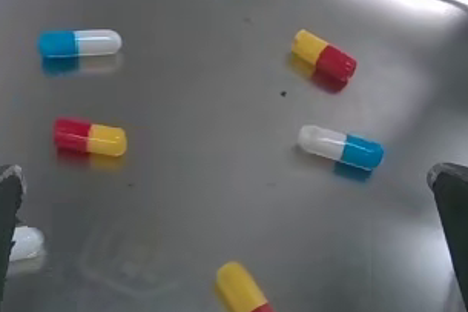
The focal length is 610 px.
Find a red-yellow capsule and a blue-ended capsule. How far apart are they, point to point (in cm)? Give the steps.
Red-yellow capsule: at (238, 289), depth ~ 12.8 cm
Blue-ended capsule: at (85, 43), depth ~ 16.9 cm
Gap in the image plane ~ 7.0 cm
Depth gap = 16.9 - 12.8 = 4.1 cm
Distance = sqrt(gap in the image plane**2 + depth gap**2) = sqrt(7.0**2 + 4.1**2) = 8.1 cm
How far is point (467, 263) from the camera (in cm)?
9.0
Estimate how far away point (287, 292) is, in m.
0.13
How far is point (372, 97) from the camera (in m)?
0.17
